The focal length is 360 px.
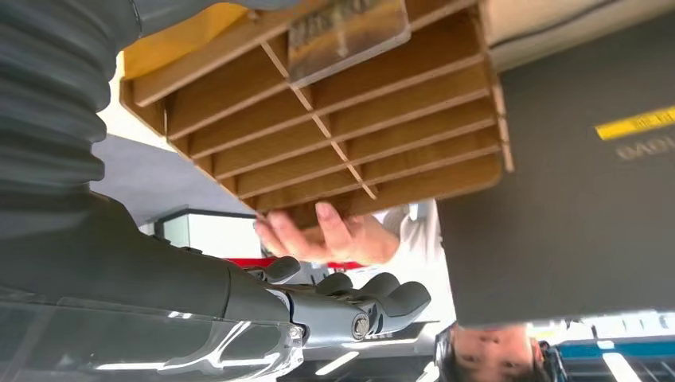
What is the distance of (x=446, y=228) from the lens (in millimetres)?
304
